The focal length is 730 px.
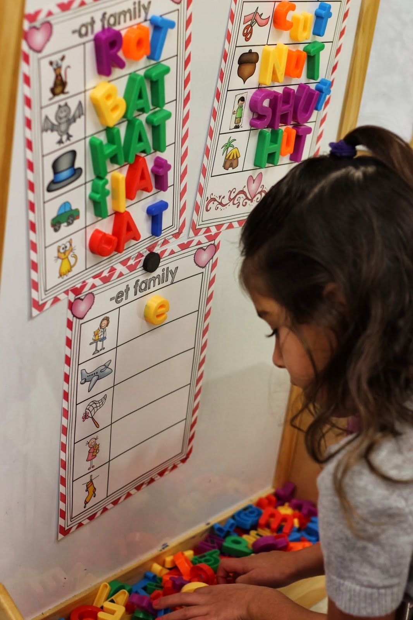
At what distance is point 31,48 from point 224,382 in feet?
1.97

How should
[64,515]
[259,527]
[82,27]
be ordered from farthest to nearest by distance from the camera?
[259,527] > [64,515] > [82,27]

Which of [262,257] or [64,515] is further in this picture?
[64,515]

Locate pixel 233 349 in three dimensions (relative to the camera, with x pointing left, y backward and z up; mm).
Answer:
(-40, -1080, -59)

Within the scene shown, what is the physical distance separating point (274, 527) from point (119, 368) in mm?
494

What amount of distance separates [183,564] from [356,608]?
1.55ft

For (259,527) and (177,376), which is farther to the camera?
(259,527)

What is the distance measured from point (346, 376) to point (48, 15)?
0.42m

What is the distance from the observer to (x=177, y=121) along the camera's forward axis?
806 mm

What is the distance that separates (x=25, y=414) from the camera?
31.9 inches

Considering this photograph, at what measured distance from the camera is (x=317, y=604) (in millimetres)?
1164

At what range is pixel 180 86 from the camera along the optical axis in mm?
789

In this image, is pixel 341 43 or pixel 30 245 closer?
pixel 30 245

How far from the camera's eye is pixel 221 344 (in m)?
1.05

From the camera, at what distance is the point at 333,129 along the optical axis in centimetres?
105

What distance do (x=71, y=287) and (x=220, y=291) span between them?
0.90 ft

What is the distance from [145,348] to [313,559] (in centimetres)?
35

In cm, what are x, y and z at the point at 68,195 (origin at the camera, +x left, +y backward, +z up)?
(13, -71, 11)

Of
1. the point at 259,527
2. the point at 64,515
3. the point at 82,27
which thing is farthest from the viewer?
the point at 259,527

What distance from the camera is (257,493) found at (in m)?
1.30

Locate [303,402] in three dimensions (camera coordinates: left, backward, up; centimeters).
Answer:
(-16, -118, -15)

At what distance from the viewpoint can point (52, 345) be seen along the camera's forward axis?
0.80m

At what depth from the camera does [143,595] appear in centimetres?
104
